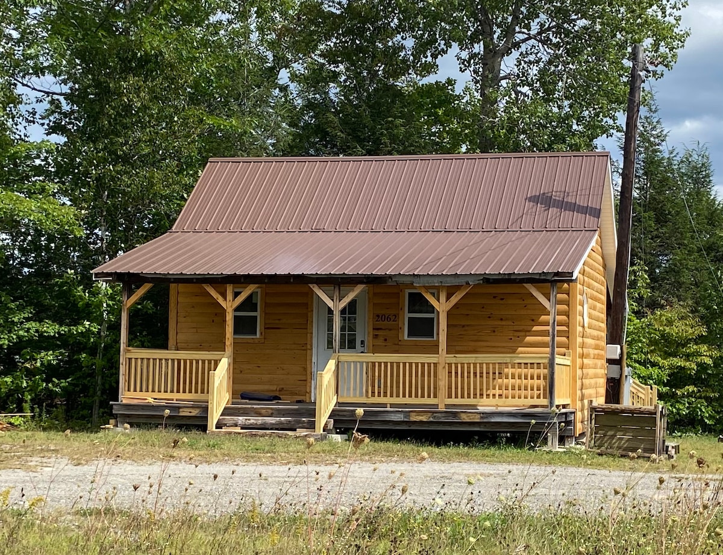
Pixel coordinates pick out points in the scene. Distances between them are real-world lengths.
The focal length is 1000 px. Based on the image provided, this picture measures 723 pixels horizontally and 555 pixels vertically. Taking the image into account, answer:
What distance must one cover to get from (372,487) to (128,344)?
44.5 ft

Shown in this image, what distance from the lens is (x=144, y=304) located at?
23609 mm

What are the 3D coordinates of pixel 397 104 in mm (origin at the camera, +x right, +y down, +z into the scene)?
(1282, -6082, 35344)

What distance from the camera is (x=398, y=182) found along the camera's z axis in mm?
22141

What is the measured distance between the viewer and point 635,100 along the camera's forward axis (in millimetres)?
18438

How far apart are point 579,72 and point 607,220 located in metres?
12.3

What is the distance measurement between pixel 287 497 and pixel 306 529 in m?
3.02

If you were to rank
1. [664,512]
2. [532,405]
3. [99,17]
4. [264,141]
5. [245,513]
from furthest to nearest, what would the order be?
[264,141]
[99,17]
[532,405]
[245,513]
[664,512]

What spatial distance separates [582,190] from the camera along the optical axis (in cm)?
2077

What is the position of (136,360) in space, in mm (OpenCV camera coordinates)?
(-4139, 1518, 18484)

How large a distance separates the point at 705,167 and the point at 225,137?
23833 millimetres

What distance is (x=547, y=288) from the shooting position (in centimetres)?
1834

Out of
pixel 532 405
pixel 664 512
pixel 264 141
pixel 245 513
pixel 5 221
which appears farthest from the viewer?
pixel 264 141

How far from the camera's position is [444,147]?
3550 cm

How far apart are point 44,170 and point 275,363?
29.0ft

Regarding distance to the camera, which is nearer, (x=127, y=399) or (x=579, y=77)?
(x=127, y=399)

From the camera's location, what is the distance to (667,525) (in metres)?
6.49

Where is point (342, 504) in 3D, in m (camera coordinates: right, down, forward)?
(-0.18, 2.10, 9.28)

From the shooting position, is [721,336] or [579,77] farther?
[579,77]

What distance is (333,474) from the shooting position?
6449mm

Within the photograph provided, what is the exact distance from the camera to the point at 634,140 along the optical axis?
60.8 feet

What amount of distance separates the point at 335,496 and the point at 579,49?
2753cm
